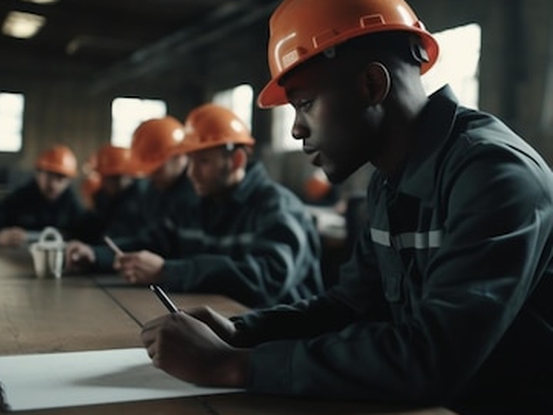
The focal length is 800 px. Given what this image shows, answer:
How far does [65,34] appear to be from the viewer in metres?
16.7

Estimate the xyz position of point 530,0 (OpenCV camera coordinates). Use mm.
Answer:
(2863, -2331, 8732)

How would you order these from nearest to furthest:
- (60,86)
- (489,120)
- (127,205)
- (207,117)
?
(489,120) < (207,117) < (127,205) < (60,86)

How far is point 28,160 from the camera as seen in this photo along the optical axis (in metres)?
19.4

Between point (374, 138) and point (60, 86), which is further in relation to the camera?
point (60, 86)

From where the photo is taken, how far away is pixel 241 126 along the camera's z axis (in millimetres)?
3499

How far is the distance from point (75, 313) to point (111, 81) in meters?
18.2

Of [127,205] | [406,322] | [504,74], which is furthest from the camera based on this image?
[504,74]

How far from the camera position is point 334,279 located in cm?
670

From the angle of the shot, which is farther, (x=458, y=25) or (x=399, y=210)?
(x=458, y=25)

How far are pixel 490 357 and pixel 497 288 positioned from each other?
20 cm

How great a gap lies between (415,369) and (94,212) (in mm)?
4674

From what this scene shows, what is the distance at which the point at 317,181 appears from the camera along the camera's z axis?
11.9 metres

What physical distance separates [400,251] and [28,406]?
721 millimetres

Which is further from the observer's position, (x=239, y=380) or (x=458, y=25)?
(x=458, y=25)

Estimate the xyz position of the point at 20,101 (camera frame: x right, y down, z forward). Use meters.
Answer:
(-6.10, -2.55, 19.69)

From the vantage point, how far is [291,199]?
3.28 meters

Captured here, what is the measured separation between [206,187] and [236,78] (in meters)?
14.4

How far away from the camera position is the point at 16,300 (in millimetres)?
2423

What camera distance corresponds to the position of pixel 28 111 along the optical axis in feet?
64.8

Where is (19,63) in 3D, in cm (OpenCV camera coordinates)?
(-610, -344, 1953)

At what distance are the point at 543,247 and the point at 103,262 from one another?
85.5 inches

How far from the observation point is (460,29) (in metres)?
9.79
